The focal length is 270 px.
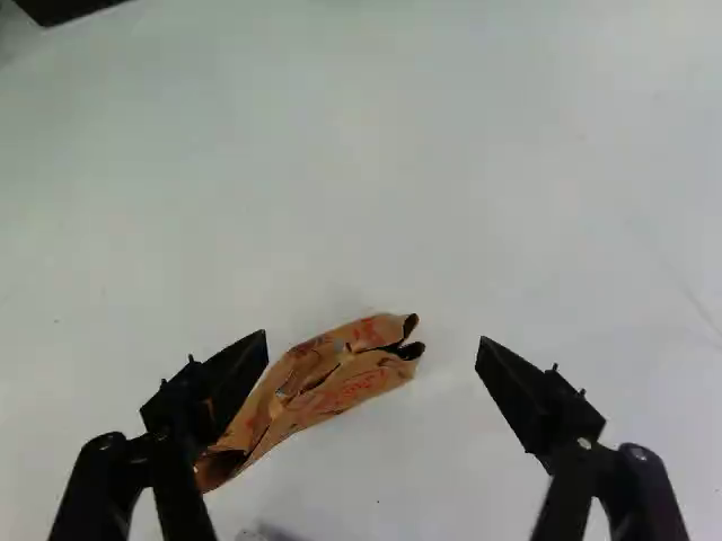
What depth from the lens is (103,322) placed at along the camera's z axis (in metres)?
0.746

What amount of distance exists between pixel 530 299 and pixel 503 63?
80.9cm

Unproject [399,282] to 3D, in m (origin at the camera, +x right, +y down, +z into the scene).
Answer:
(0.081, 0.002, 0.769)

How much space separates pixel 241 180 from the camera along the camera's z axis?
823mm

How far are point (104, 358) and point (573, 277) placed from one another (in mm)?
1343

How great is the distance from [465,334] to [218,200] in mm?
824

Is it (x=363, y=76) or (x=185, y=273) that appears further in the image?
(x=363, y=76)

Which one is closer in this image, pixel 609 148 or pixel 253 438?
pixel 253 438

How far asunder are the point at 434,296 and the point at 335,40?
3.092 feet

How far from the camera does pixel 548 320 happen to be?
0.751 m

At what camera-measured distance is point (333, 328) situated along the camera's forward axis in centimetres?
74.5

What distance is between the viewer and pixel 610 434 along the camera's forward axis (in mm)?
695

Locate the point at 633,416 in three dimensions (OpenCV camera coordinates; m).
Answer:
(0.709, 0.365, 0.702)

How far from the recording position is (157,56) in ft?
2.965

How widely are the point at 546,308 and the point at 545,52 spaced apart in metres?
0.899

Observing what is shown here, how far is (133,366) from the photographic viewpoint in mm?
725

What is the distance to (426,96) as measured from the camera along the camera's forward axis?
879 millimetres

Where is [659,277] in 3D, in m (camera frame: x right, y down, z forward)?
(0.853, -0.011, 0.771)

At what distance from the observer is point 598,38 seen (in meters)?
0.928

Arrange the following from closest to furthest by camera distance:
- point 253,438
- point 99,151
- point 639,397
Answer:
point 253,438 < point 639,397 < point 99,151

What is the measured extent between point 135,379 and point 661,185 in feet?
5.470

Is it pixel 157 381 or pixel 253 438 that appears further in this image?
pixel 157 381

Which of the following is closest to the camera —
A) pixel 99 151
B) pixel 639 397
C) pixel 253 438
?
pixel 253 438
